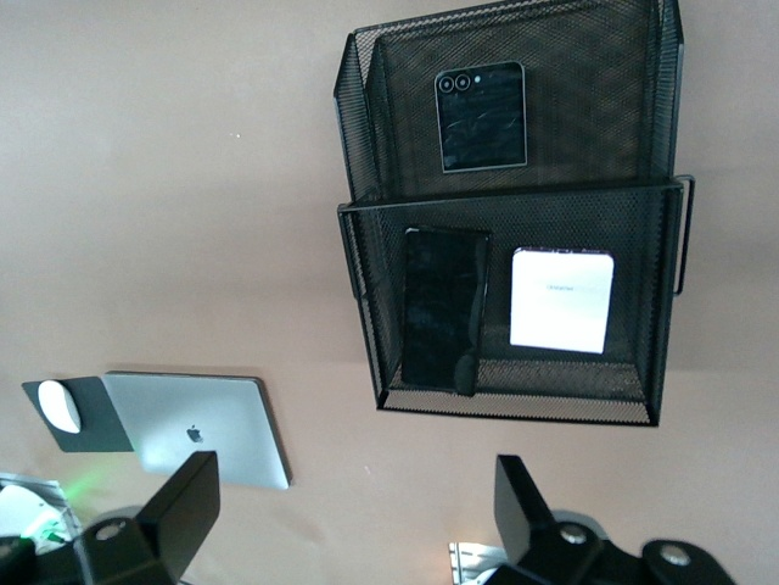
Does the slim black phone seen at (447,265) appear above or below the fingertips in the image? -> above
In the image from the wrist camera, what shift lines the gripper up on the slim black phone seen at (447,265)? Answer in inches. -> right by 2.3 inches, up by 2.2 inches
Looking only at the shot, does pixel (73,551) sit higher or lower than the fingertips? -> lower
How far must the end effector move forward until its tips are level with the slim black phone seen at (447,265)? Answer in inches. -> 9.4 inches
